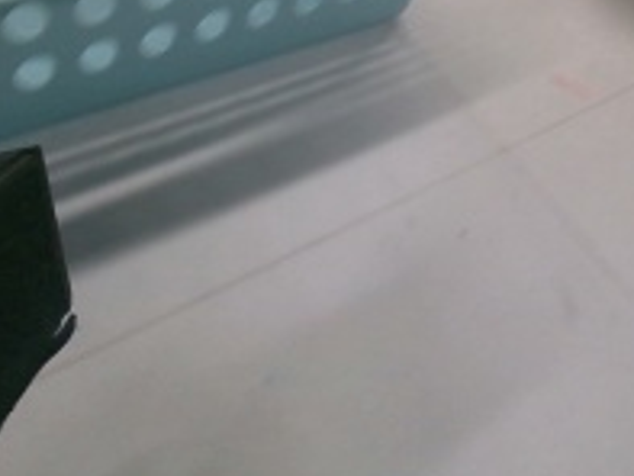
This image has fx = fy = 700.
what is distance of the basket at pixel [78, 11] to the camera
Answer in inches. 6.0 inches
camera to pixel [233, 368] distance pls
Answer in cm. 15.7 centimetres
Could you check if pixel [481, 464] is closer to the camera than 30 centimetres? yes
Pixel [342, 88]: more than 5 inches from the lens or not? yes
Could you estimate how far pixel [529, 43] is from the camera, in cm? 23.4 centimetres
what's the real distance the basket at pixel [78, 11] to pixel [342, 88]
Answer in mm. 81 millimetres
